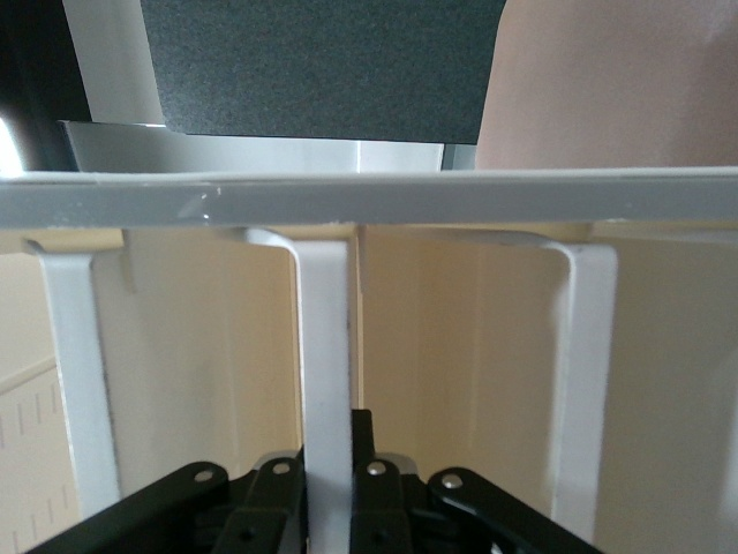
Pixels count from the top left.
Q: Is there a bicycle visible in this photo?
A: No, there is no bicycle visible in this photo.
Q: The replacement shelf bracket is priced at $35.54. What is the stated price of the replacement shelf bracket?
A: $35.54
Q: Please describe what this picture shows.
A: A close view from a gripper camera shows a pale horizontal bar with white uprights below it, beige surfaces behind them, and black gripper parts with metal fasteners at the bottom edge.
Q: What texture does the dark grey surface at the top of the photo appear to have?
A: It has a finely speckled texture.
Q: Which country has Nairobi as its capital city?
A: Nairobi is the capital city of Kenya.
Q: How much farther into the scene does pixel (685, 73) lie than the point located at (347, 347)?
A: ~10.4 centimetres
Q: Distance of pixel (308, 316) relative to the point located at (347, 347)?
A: ~1.2 centimetres
